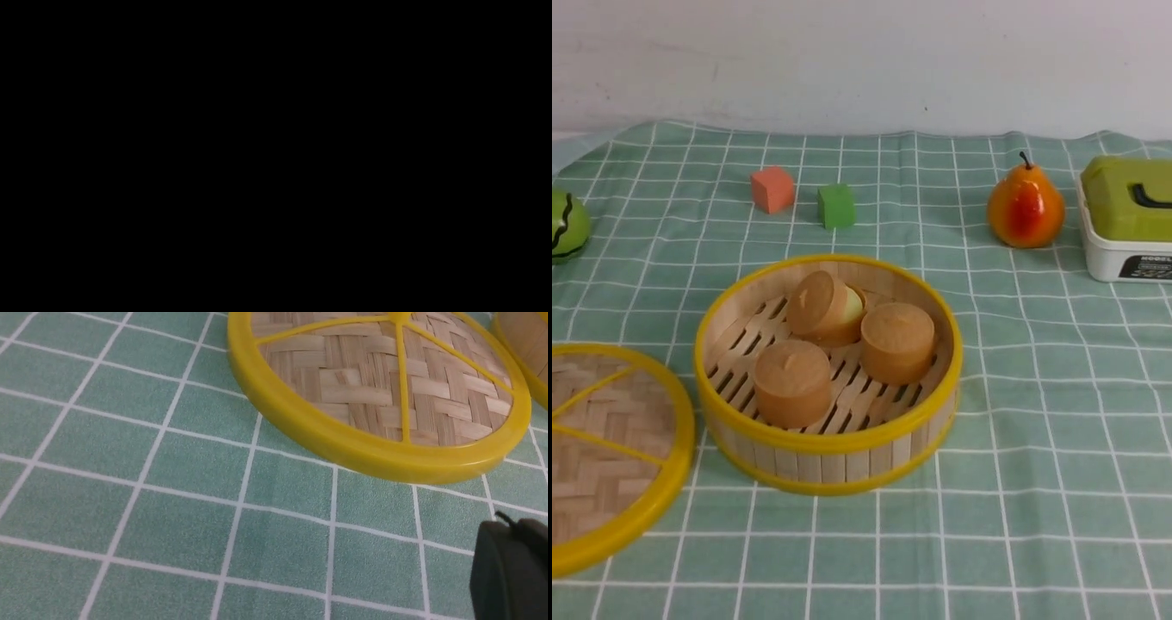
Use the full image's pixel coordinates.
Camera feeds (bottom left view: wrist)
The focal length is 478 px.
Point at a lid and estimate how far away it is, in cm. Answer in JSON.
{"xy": [377, 377], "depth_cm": 29.4}
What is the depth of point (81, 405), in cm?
25.1
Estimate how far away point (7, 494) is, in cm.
20.7
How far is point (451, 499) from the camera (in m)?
0.277
